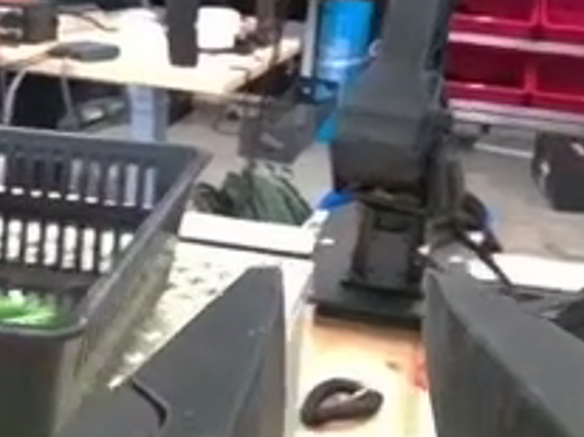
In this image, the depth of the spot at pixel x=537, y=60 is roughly 4.37 meters.
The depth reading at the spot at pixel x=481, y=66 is 4.47 meters.
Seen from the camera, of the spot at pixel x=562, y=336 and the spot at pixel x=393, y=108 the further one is the spot at pixel x=393, y=108.
